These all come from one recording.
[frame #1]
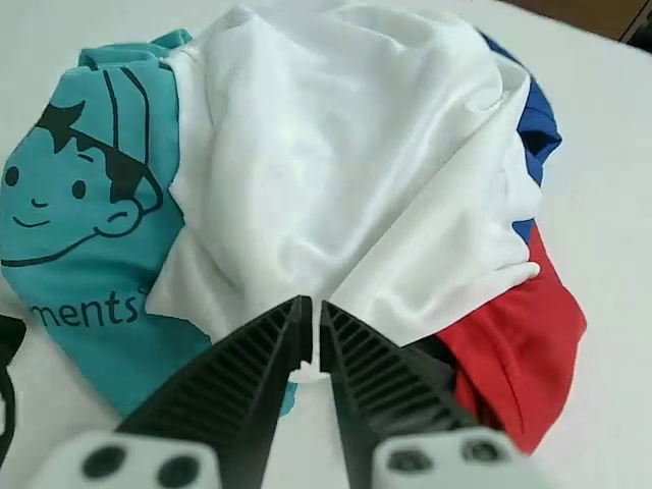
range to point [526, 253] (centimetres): 26.4
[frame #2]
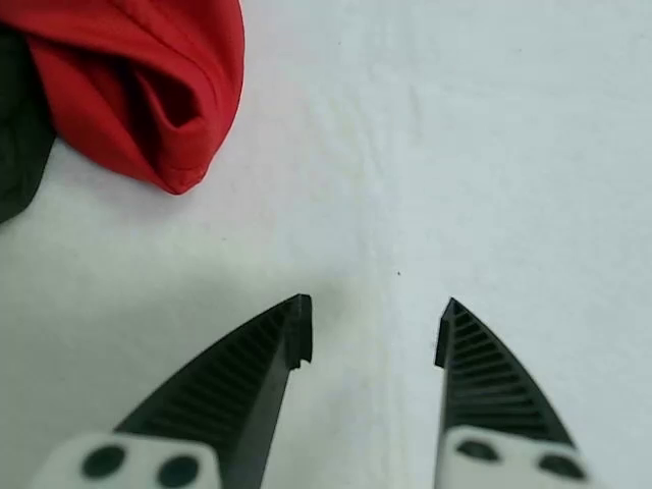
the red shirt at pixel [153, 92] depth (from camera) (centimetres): 13.3
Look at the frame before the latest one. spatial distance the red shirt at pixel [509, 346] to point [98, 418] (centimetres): 21.2
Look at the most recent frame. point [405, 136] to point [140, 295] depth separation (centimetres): 3.2
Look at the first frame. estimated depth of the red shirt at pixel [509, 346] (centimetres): 23.5
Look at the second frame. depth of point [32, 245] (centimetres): 13.7
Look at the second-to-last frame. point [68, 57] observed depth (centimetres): 34.4
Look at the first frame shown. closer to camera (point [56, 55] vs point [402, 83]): point [402, 83]
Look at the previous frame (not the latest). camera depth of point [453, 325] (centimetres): 23.7
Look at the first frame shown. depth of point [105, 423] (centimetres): 23.2
